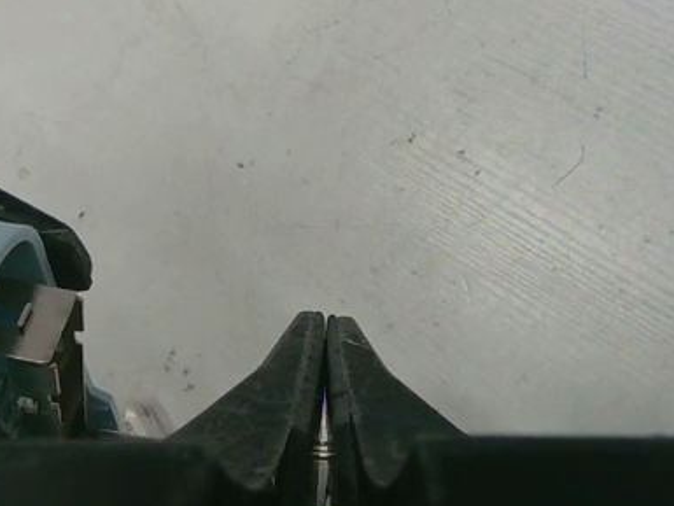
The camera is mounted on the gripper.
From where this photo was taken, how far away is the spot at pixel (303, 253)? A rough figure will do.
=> Roughly 31 cm.
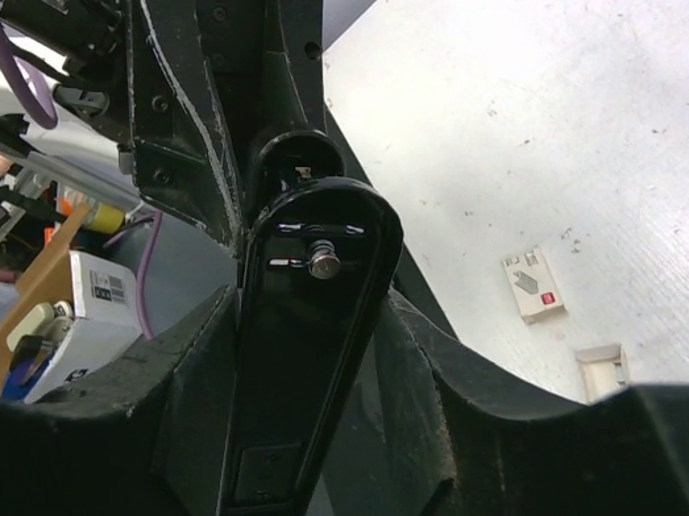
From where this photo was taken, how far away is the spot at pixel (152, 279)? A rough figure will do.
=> Roughly 76 cm.
